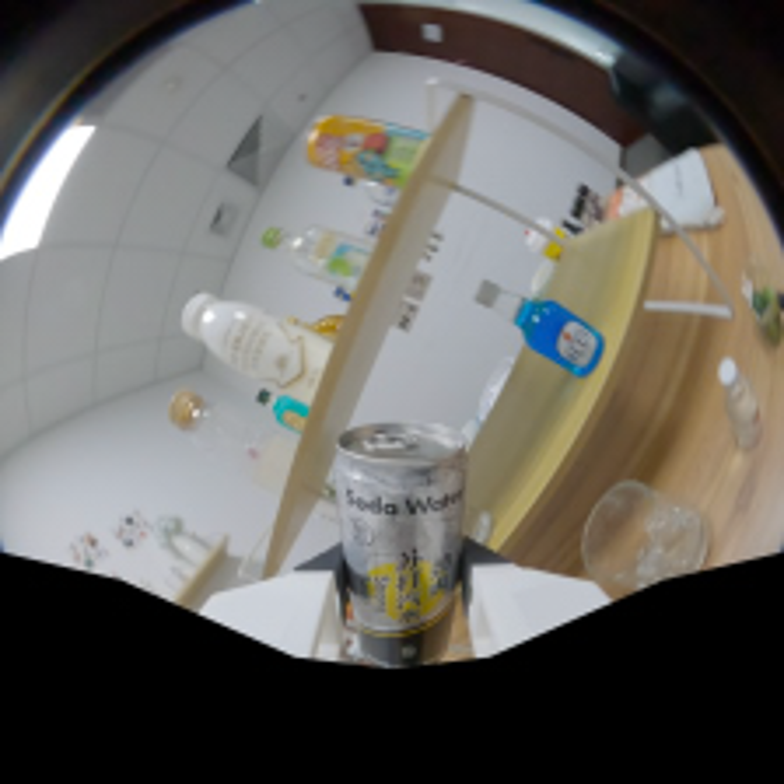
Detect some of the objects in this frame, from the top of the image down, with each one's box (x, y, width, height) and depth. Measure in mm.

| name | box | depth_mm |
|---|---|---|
| wooden shelf | [262, 94, 210, 484] | 179 |
| wooden shelf | [469, 210, 189, 340] | 237 |
| white plastic bottle | [262, 228, 109, 66] | 188 |
| clear bottle green cap | [262, 228, 22, 20] | 198 |
| blue drink bottle | [476, 280, 130, 98] | 181 |
| white plastic bottle | [182, 294, 150, 112] | 203 |
| clear bottle brown cap | [168, 388, 38, 42] | 237 |
| wooden shelf | [172, 536, 56, 73] | 839 |

